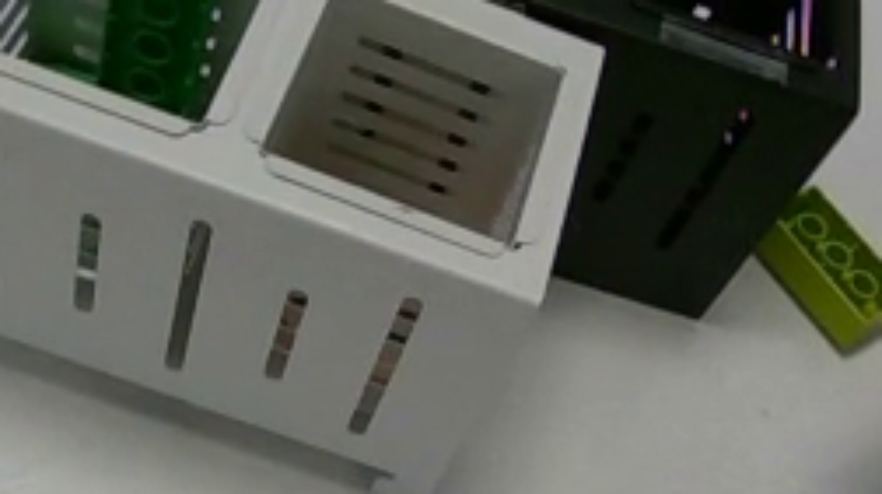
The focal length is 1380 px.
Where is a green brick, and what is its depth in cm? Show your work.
Pixel: (813, 250)
Edges: (797, 299), (862, 240)
Apparent size = √((862 − 797)² + (299 − 240)²) = 88 px
Actual size ≈ 3.8 cm
Depth = focal length × actual size ÷ apparent size = 1380 × 3.8 ÷ 88 = 59.6 cm
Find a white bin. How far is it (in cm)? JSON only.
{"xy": [316, 261], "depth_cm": 38.1}
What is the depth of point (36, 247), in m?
0.41
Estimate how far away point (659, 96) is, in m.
0.46
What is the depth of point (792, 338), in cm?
56.6
